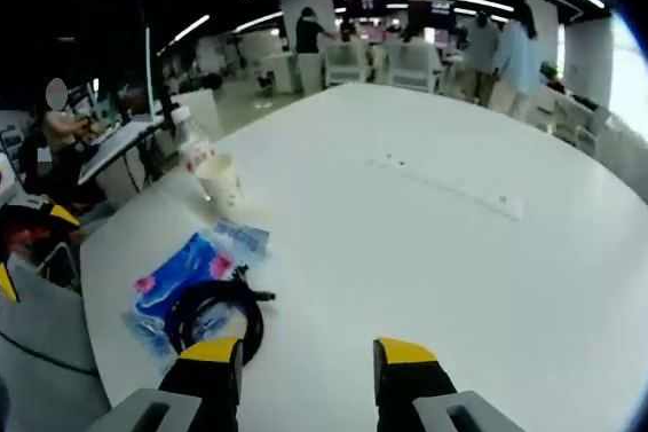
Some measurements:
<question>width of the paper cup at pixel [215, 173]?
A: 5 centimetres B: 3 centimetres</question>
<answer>A</answer>
